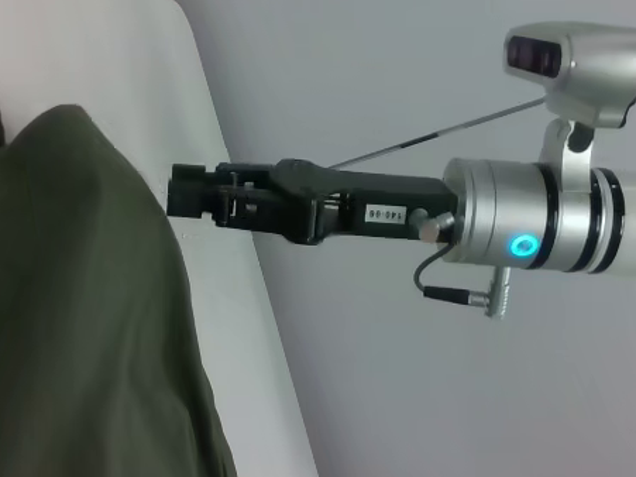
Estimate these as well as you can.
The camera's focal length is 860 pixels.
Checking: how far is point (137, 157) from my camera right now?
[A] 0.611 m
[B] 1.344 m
[A] 0.611 m
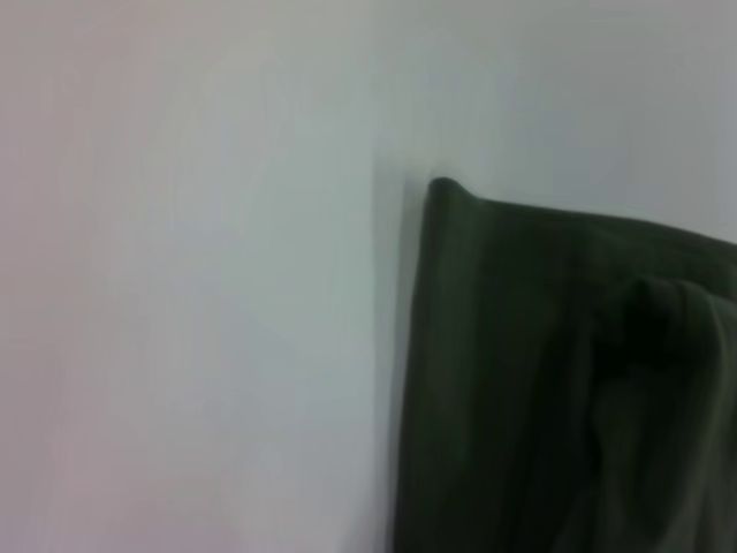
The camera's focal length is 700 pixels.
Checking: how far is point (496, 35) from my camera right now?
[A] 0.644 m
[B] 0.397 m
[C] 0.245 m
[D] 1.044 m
[C] 0.245 m
